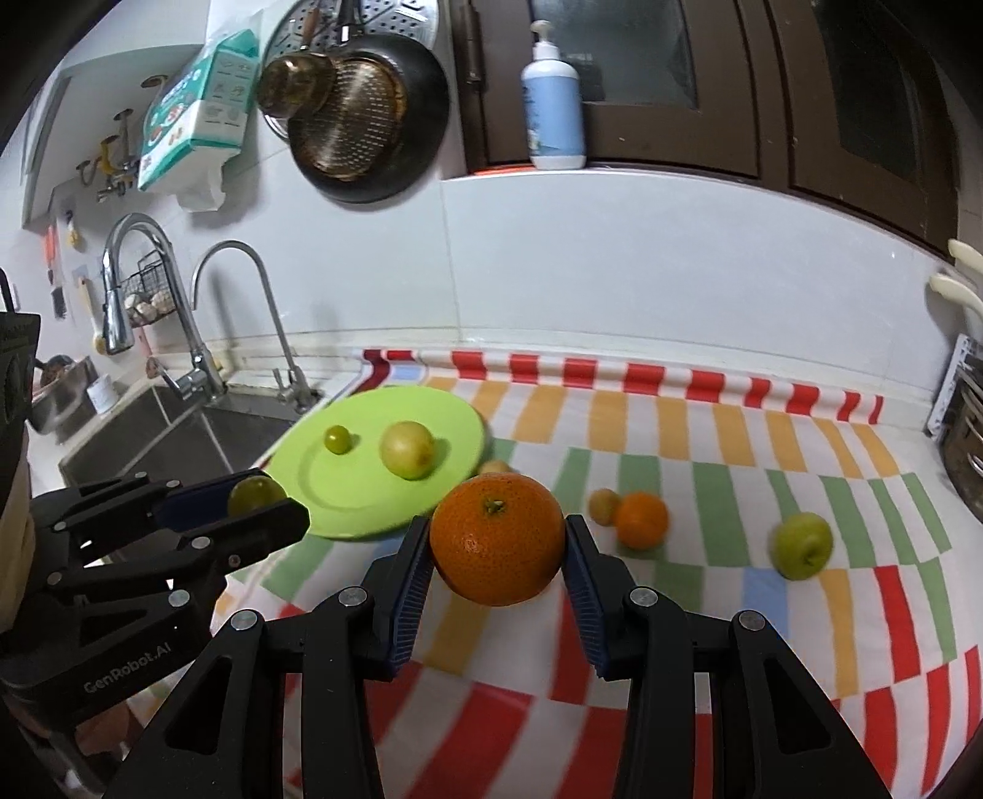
**For the green apple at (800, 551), the stationary target, which direction must the striped cloth at (499, 705) be moved horizontally in the image?**
right

**With the gripper camera view in mind, would the large orange at (496, 531) be wider than 0.9 inches?**
Yes.

**When the large orange at (496, 531) is moved to the green apple, does it go right or left in the photo?**
right

**Depth relative to the camera, the large orange at (496, 531) vs the green apple: closer or farther?**
closer

**If the robot picked up the large orange at (496, 531) and carried it to the striped cloth at (499, 705), would that object end up farther from the camera or closer to it than where it started?**
farther

